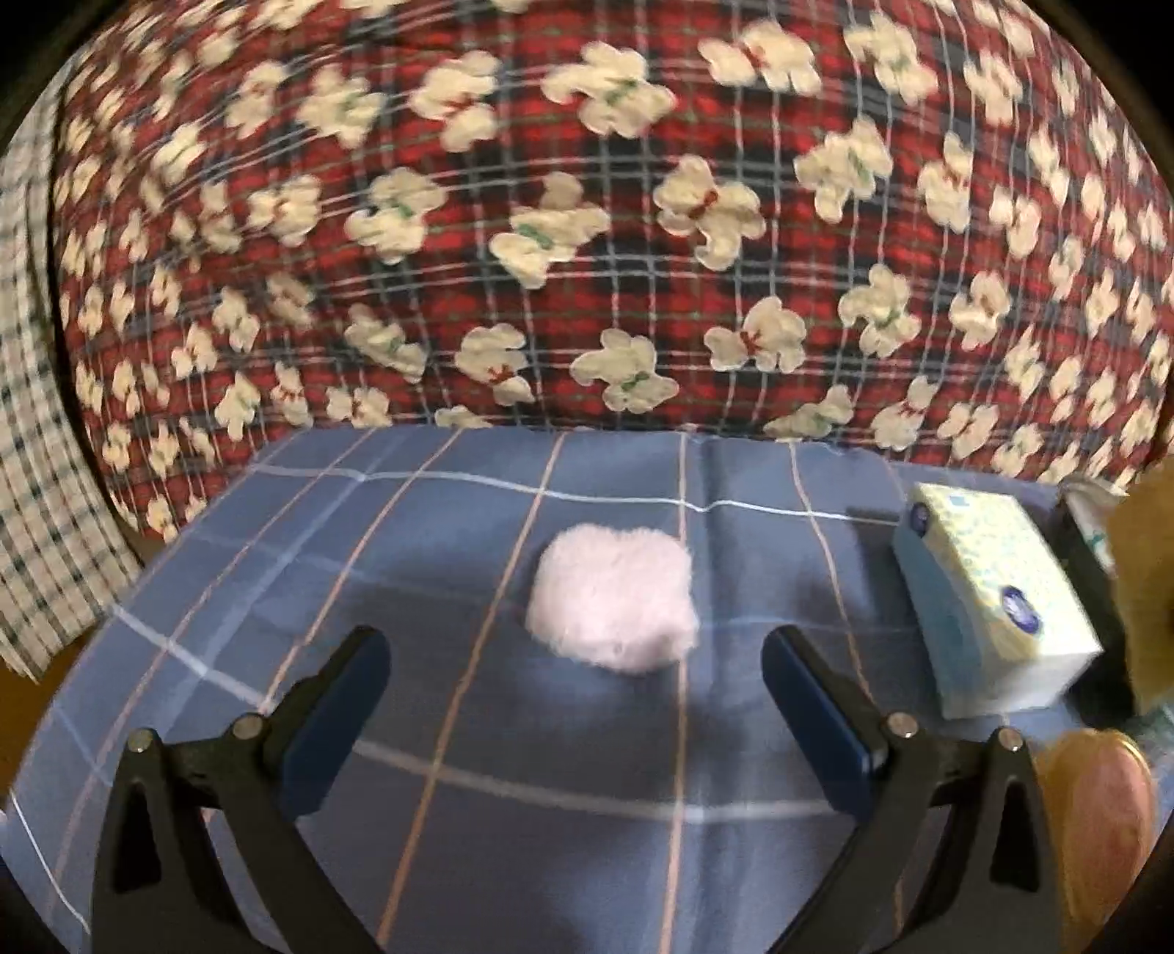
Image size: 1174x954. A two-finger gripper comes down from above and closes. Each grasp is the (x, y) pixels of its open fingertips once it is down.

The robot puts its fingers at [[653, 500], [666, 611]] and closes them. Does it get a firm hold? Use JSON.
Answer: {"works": false, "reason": "finger_hits_object"}

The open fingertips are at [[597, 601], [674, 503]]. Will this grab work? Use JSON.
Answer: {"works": false, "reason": "finger_hits_object"}

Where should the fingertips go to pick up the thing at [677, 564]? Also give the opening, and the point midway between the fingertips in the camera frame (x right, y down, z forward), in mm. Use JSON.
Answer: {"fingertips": [[517, 595], [710, 618]], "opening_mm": 90, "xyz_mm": [18, 48, 199]}

